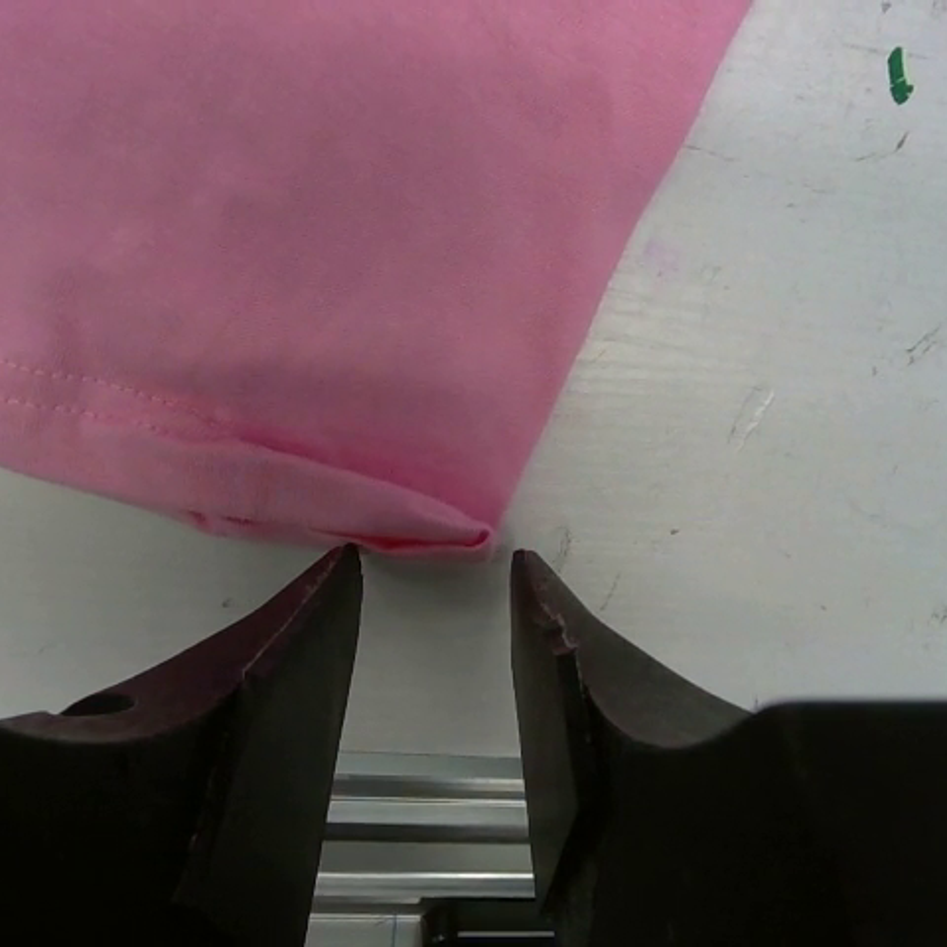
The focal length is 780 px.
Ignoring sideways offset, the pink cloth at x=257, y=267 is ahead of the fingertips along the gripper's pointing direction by 3 centimetres.
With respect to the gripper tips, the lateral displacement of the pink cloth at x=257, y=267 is 3 centimetres left.
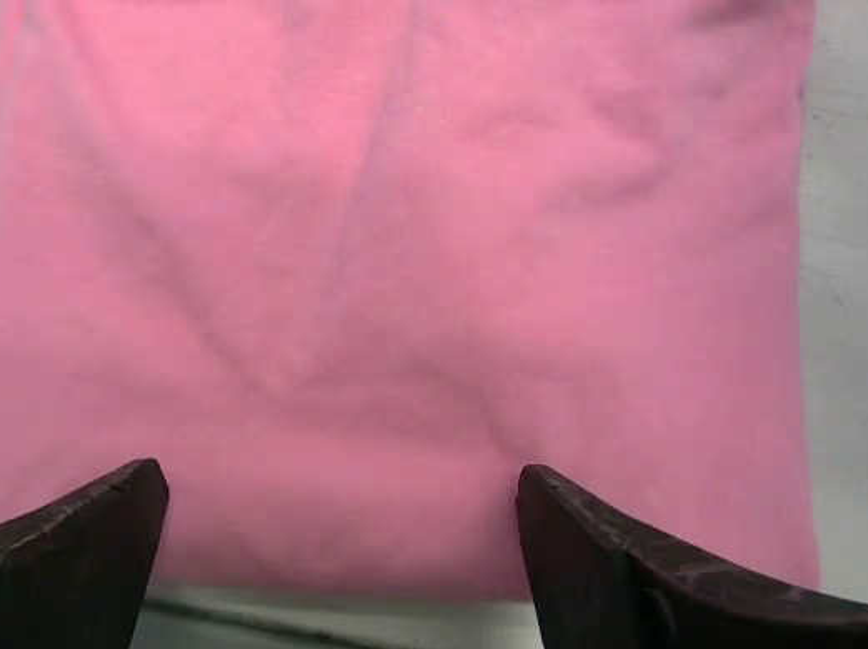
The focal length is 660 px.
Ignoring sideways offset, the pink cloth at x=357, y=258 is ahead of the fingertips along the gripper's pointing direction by 5 centimetres.
